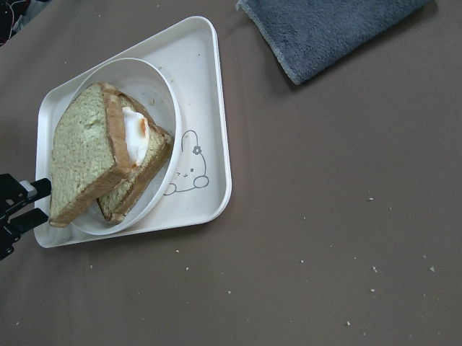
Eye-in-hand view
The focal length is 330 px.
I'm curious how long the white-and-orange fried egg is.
2.3 in
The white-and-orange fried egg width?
1.0 in
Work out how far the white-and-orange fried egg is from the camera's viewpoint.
13.5 in
